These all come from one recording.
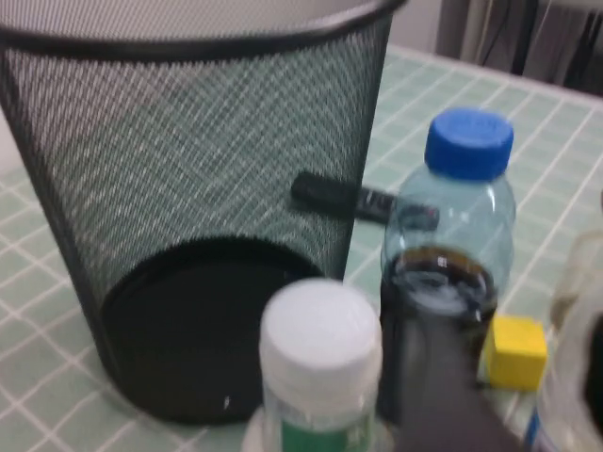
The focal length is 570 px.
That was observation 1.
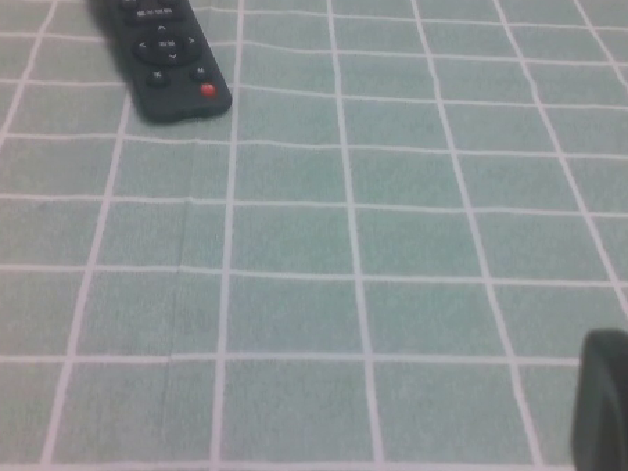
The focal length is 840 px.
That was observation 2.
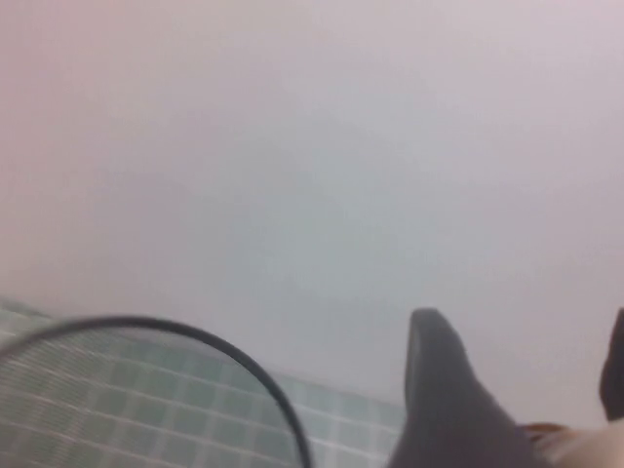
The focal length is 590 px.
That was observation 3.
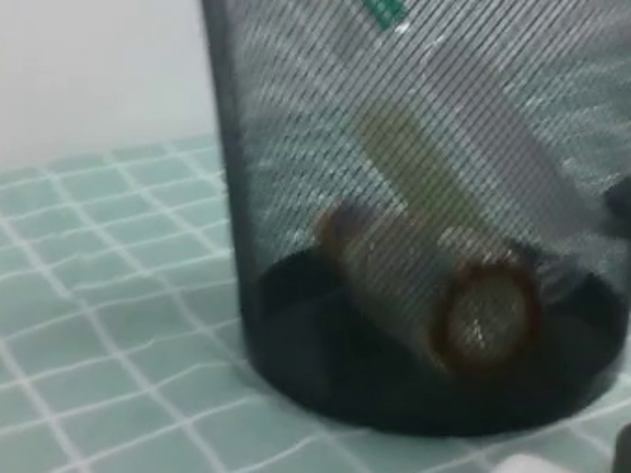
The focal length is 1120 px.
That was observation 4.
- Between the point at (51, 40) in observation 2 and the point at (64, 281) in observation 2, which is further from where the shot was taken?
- the point at (51, 40) in observation 2
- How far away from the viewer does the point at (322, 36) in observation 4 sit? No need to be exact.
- 0.42 m
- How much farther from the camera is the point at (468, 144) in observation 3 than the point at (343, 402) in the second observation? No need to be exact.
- 0.24 m
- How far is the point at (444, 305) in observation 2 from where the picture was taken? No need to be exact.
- 0.31 m
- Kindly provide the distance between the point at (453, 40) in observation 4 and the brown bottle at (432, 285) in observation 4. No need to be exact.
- 0.10 m
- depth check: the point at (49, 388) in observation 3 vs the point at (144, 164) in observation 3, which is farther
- the point at (49, 388) in observation 3
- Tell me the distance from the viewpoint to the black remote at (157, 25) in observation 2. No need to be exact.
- 0.42 m
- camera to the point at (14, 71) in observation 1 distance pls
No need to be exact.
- 0.23 m
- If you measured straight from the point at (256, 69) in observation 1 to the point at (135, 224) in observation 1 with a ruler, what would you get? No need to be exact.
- 0.10 m
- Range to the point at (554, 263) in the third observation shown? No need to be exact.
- 0.59 m
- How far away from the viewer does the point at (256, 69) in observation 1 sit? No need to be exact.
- 0.24 m
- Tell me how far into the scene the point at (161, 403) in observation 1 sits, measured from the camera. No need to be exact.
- 0.38 m
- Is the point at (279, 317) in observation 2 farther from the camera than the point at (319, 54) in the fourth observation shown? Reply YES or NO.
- NO
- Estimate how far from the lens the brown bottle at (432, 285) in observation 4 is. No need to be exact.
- 0.45 m
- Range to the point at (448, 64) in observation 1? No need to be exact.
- 0.80 m
